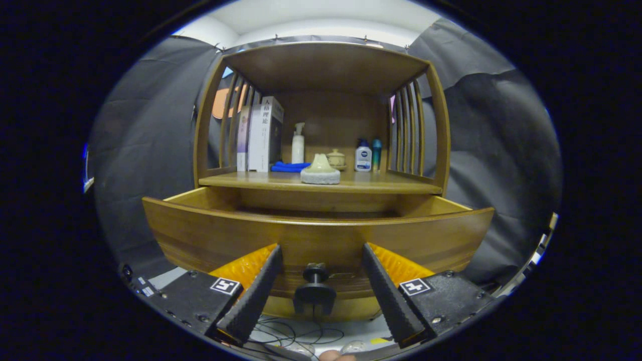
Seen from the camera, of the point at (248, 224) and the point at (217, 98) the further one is the point at (217, 98).
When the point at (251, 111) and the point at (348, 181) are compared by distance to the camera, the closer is the point at (348, 181).
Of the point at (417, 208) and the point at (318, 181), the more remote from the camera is the point at (417, 208).
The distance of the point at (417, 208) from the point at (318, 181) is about 254 mm.
